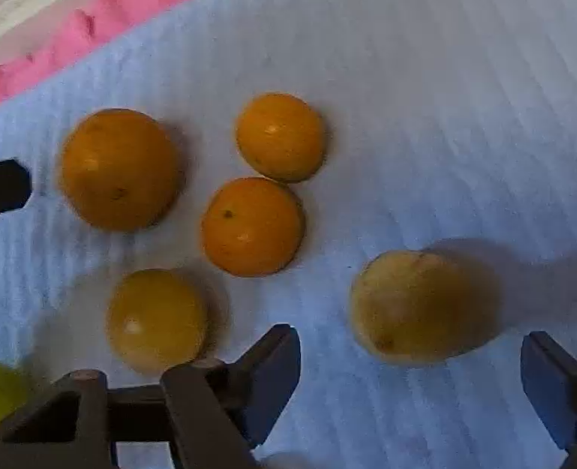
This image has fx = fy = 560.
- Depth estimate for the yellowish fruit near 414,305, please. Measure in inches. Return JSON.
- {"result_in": 7.3}
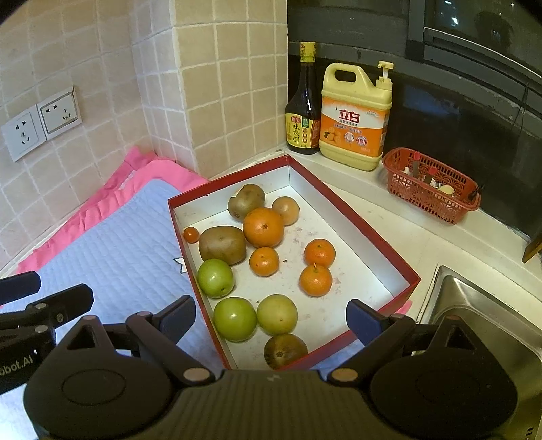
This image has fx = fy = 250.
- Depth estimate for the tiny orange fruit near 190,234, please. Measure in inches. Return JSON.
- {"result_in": 15.5}
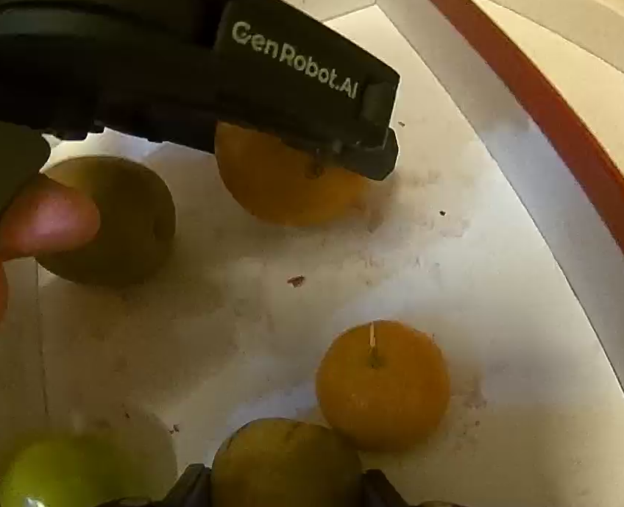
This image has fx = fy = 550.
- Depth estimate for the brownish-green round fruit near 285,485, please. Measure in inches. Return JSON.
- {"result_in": 4.4}
